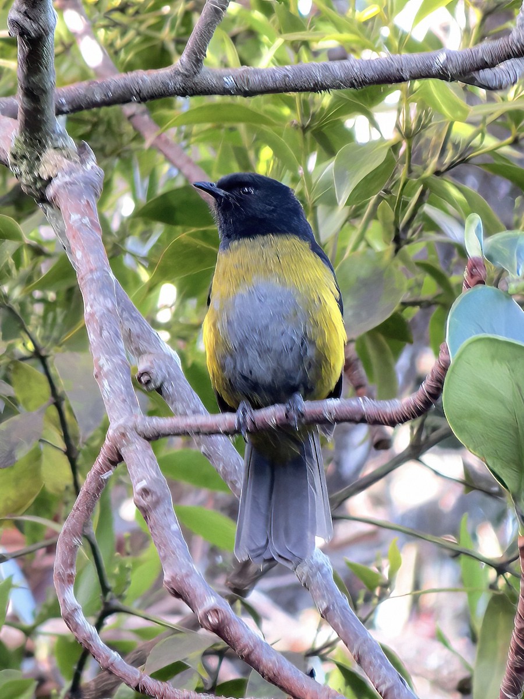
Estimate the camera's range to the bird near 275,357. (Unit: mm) around 518 millimetres
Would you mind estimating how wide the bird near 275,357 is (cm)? around 6.0 centimetres
